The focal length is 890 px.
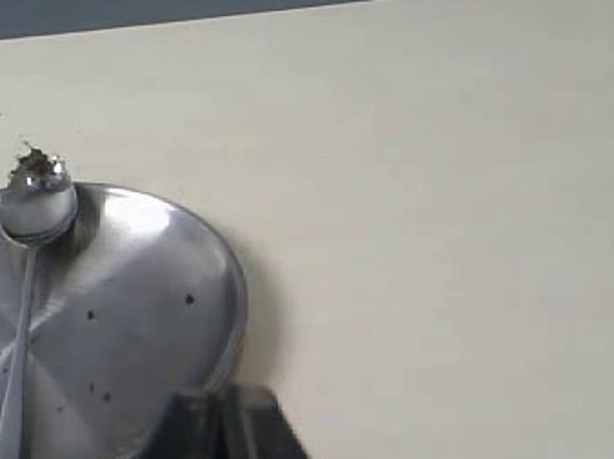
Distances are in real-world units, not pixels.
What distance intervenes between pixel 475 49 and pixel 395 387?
0.325m

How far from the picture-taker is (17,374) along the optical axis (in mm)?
377

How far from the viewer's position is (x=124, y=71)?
0.622 meters

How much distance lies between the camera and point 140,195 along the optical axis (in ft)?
1.505

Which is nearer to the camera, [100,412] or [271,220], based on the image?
[100,412]

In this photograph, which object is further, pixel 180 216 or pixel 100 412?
pixel 180 216

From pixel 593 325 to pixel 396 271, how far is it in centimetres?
9.0

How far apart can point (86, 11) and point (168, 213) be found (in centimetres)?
50.3

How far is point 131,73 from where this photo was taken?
2.032 ft

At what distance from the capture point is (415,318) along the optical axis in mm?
412

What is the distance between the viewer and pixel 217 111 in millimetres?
572

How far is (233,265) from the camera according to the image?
41.7 centimetres

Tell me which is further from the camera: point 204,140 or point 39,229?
point 204,140

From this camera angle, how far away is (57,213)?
43.5 cm

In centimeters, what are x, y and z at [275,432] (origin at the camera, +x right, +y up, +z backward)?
(-0.4, -2.3, -10.3)

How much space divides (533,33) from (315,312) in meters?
0.330

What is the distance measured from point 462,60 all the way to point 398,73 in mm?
46

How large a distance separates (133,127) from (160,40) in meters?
0.129

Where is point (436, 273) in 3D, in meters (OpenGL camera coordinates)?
(0.062, -0.021, -0.437)

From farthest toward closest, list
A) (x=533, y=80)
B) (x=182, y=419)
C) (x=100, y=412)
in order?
(x=533, y=80) > (x=100, y=412) > (x=182, y=419)

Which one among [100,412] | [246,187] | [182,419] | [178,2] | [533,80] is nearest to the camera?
[182,419]

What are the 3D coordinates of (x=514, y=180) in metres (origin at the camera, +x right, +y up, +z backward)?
(0.112, 0.027, -0.499)

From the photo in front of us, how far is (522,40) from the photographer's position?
2.101ft
